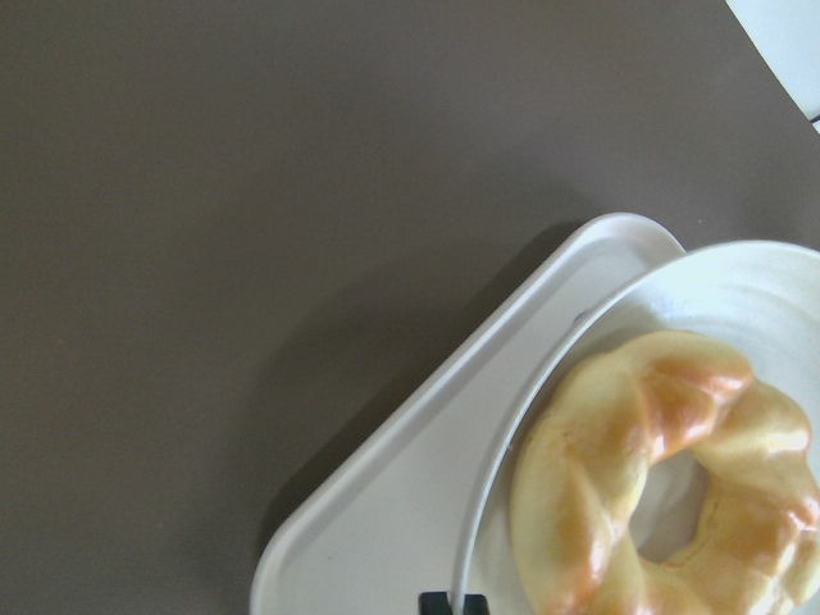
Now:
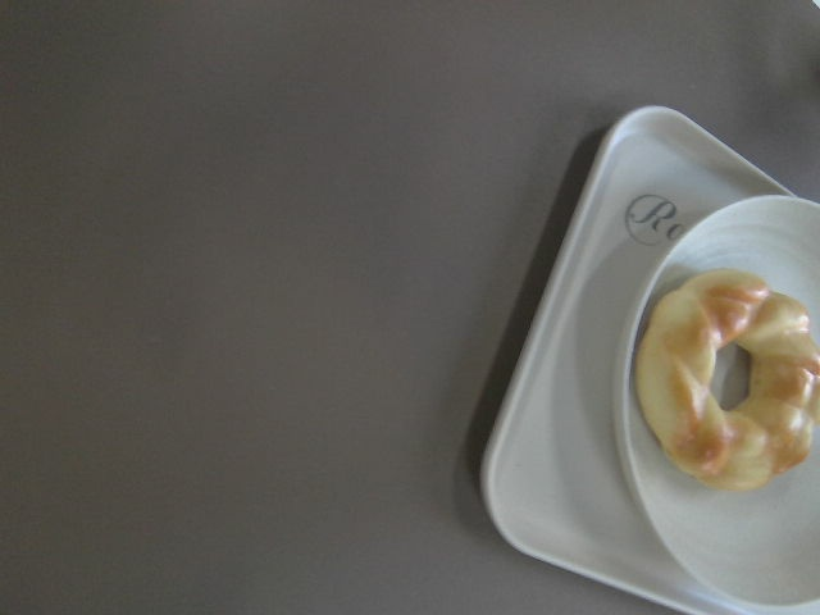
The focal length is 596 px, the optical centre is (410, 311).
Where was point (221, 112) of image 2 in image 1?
[177, 60]
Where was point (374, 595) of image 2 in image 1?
out of view
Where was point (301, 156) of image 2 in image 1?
[245, 136]
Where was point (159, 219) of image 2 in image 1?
[60, 139]
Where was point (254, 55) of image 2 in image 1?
[237, 21]
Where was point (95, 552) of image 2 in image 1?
out of view
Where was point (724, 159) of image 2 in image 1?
hidden
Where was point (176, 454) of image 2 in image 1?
out of view
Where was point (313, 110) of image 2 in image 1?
[277, 96]
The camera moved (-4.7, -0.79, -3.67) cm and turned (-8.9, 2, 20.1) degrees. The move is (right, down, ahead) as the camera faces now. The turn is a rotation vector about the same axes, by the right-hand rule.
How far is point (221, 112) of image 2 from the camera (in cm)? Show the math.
In image 1: (177, 60)
Lens distortion: small
With the camera's turn undone = (177, 60) rotated by (8.9, -2, -20.1) degrees = (39, 51)
Parallax in x = 39 - 221 = -182 px
Pixels from centre = 39 - 410 = -371 px
Depth = (focal length * move right - pixels from centre * move ahead) / parallax = (596 * (-4.7) - (-371) * (-3.67)) / (-182) = (-2801.2 - 1361.57) / (-182) = -4162.77 / (-182) = 22.9 cm
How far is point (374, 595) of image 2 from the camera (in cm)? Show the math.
In image 1: out of view, so can't triangulate
Estimated depth ~ 24.5 cm
